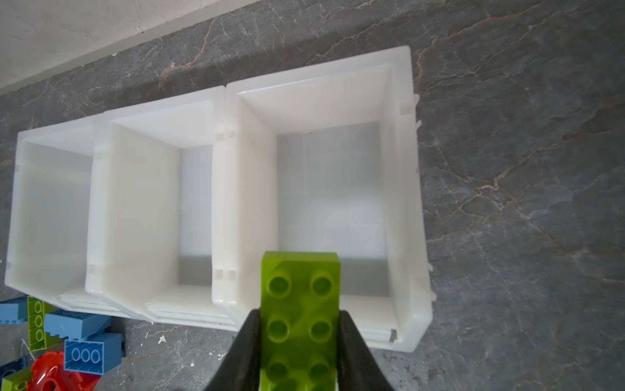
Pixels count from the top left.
the spot at pixel column 137, row 137 depth value ... 0.200 meters
distance from camera to the spot at pixel column 380, row 47 ... 0.207 meters
sensor-to-spot at pixel column 268, row 48 distance ... 0.240 meters
camera-to-spot at pixel column 437, row 233 distance ... 0.181 meters
camera depth of the spot at pixel column 463, row 84 ... 0.185 meters
the spot at pixel column 268, row 48 to the spot at pixel column 216, row 160 straight line ... 0.157 meters
